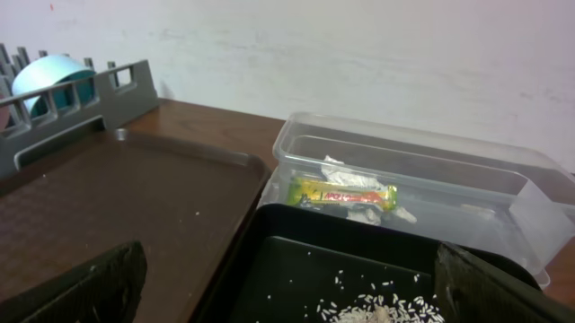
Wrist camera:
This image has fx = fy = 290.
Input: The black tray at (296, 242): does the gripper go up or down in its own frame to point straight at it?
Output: down
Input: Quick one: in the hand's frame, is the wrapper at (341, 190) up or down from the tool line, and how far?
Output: down: 3.8 inches
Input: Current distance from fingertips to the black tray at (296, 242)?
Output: about 9.4 inches
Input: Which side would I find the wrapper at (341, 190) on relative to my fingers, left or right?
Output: right
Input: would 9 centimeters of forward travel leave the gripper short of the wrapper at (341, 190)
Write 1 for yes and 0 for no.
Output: 1
